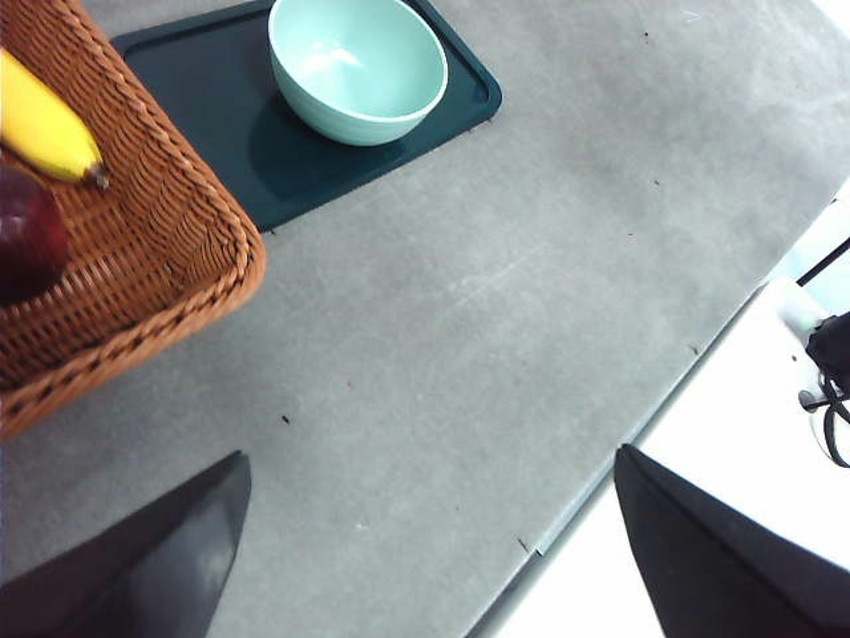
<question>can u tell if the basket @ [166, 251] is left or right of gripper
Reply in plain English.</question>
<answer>To reach the basket @ [166, 251], the hand has to go left.</answer>
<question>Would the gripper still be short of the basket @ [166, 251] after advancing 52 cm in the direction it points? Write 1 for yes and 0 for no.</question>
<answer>0</answer>
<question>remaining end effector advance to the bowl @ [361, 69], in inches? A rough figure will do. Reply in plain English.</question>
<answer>Along the tool axis, the bowl @ [361, 69] sits beyond the tool tip by 15 in.</answer>
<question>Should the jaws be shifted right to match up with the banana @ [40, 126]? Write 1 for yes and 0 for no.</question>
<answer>0</answer>
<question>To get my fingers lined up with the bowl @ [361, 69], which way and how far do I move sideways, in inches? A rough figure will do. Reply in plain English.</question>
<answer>I need to move sideways to line up with the bowl @ [361, 69], and the move is 2 in left.</answer>
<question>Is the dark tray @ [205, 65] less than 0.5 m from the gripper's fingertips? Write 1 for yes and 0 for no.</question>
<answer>1</answer>
